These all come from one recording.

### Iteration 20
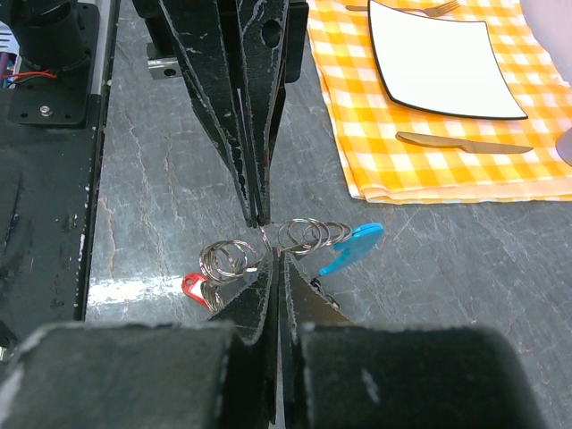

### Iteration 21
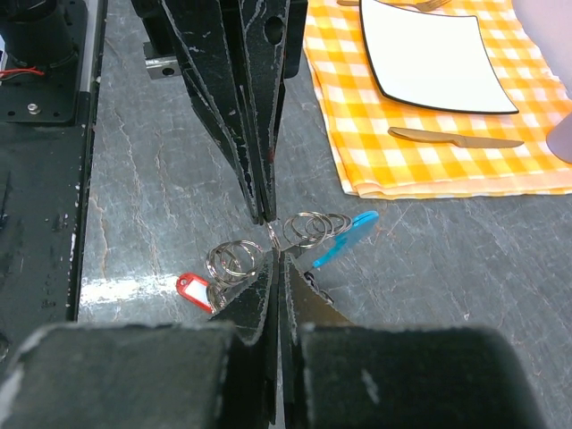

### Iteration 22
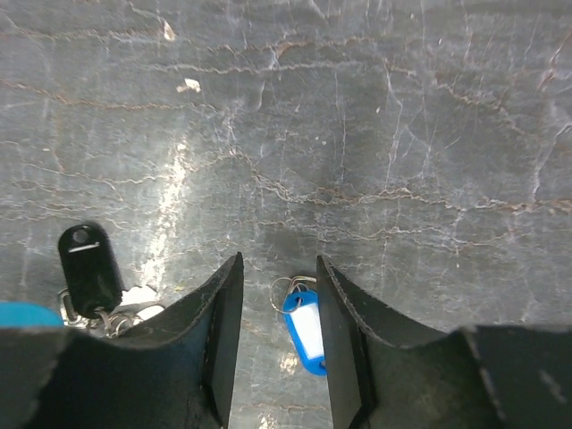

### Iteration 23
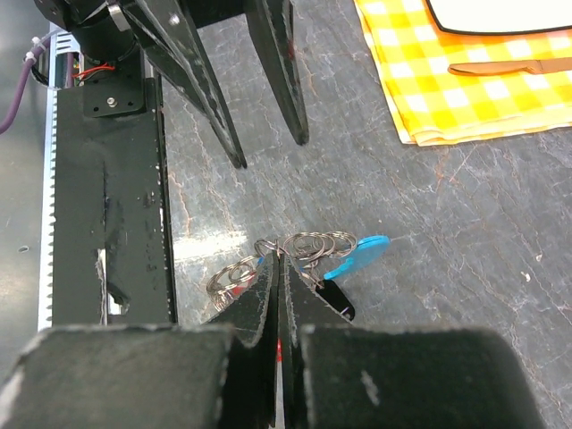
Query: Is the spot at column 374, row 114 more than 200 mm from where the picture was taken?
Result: yes
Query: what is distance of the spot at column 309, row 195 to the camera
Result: 376 mm
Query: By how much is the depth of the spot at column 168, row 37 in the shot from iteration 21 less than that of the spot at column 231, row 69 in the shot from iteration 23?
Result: 262 mm
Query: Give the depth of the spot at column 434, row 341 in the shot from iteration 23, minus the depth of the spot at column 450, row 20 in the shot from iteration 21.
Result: -542 mm
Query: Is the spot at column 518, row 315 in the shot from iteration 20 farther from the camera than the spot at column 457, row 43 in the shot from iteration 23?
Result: no
